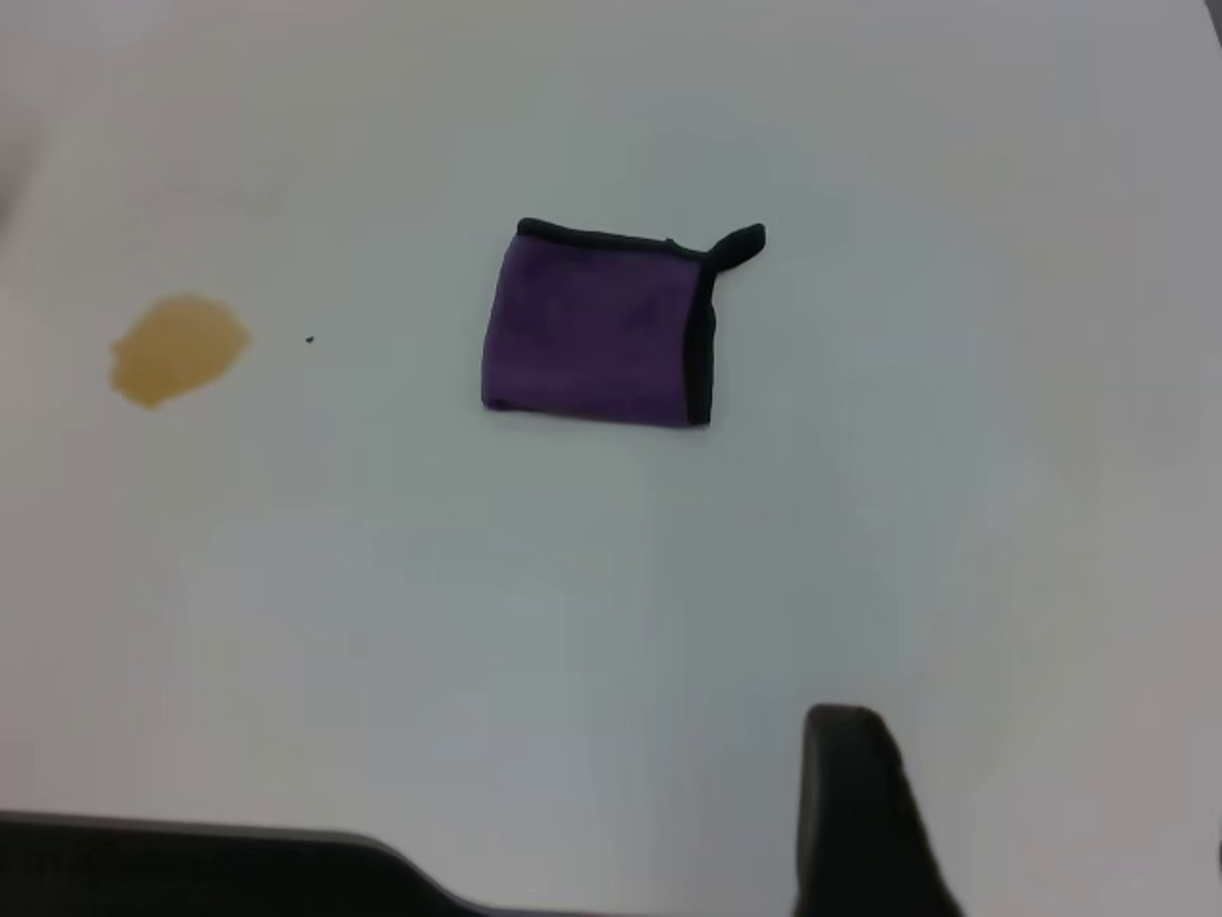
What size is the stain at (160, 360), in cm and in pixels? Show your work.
Actual size ≈ 7.0 cm
Edges: (118, 392), (230, 309)
Apparent size = √((230 − 118)² + (392 − 309)²) = 139 px
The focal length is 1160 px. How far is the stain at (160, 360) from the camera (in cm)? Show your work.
Depth = focal length × actual size ÷ apparent size = 1160 × 7.0 ÷ 139 = 58.4 cm
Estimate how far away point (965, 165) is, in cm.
66.4
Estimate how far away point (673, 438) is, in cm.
56.6
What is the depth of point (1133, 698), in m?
0.497
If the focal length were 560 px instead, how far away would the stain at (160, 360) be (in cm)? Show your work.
Depth = focal length × actual size ÷ apparent size = 560 × 7.0 ÷ 139 = 28.2 cm
